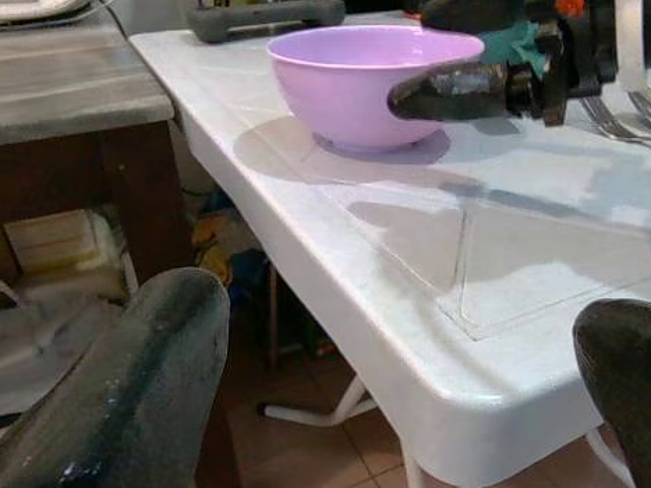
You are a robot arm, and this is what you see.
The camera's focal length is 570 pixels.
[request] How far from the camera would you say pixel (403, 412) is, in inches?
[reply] 8.6 in
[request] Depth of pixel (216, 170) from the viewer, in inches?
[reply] 17.1 in
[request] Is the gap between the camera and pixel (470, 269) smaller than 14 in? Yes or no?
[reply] yes
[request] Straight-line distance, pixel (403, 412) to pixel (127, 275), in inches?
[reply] 36.6 in
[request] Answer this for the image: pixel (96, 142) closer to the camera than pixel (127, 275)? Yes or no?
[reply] yes
